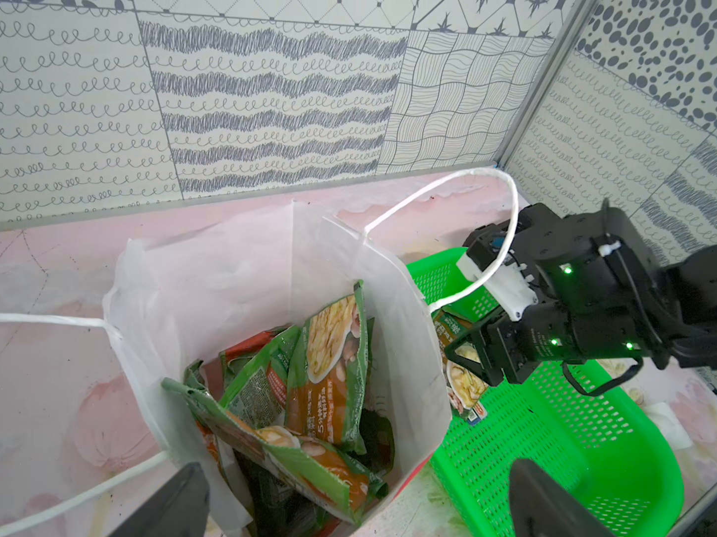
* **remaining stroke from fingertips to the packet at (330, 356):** 6.8in
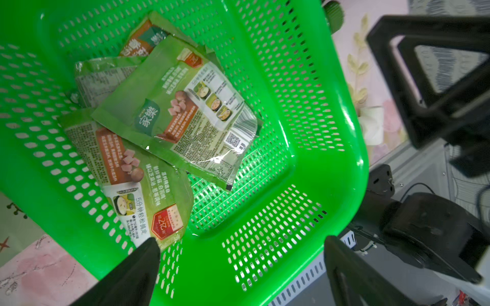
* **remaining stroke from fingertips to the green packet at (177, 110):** 4.3in
